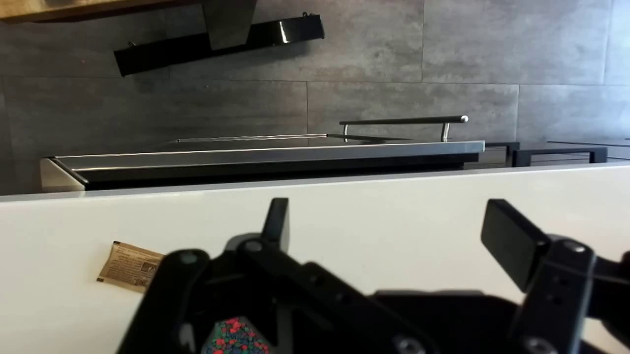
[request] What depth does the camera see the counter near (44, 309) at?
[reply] The camera is separated from the counter near (44, 309) by 0.394 meters.
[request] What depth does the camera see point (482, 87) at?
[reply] The camera is separated from point (482, 87) by 1.480 meters.
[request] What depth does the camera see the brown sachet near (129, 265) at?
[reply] The camera is separated from the brown sachet near (129, 265) by 0.401 meters.
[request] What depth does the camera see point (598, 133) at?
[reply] The camera is separated from point (598, 133) by 1.657 meters.
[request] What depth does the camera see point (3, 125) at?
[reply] The camera is separated from point (3, 125) by 1.151 meters.
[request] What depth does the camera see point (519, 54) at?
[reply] The camera is separated from point (519, 54) by 1.503 meters.
